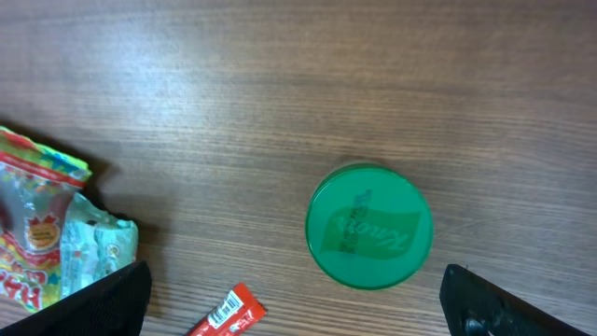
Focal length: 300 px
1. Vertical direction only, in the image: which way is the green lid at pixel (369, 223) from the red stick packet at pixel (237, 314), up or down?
Up.
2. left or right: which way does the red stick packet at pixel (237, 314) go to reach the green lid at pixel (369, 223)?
Right.
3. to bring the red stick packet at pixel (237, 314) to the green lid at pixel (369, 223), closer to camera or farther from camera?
Closer.
